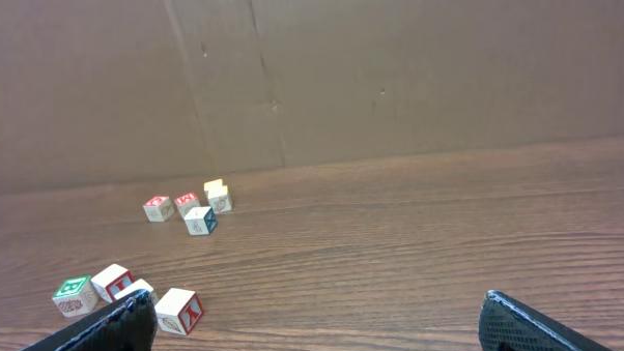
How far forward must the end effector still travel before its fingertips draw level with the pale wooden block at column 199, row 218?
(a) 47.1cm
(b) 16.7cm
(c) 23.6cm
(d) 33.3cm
(d) 33.3cm
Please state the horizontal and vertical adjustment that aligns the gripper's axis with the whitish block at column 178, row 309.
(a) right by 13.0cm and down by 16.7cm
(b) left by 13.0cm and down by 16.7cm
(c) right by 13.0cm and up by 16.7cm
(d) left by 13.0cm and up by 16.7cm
(b) left by 13.0cm and down by 16.7cm
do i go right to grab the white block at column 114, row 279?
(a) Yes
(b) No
(b) No
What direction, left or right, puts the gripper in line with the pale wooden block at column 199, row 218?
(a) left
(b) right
(a) left
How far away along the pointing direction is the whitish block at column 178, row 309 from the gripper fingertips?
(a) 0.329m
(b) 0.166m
(b) 0.166m
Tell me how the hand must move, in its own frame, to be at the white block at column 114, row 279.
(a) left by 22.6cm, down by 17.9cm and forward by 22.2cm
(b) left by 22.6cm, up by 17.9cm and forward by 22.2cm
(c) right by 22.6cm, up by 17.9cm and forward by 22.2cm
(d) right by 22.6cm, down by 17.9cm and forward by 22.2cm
(a) left by 22.6cm, down by 17.9cm and forward by 22.2cm
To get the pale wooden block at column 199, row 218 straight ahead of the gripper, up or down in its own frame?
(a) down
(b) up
(a) down
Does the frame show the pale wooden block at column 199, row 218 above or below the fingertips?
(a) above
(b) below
(a) above
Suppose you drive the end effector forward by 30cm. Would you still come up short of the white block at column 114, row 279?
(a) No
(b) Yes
(a) No
